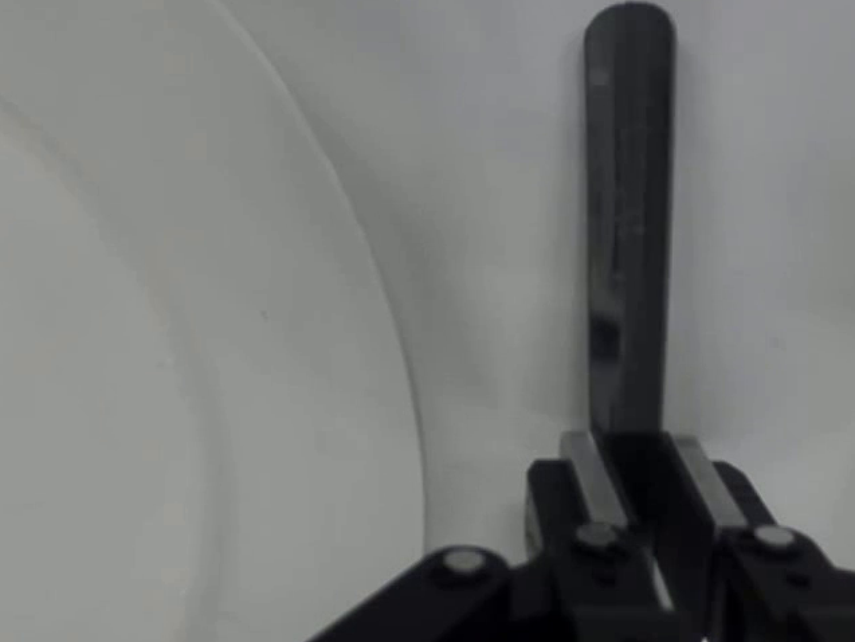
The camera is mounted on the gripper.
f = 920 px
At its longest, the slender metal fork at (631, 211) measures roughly 75 millimetres.
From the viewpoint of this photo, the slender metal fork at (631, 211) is 159 millimetres away.
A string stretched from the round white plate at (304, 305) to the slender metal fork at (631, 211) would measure 62 millimetres.
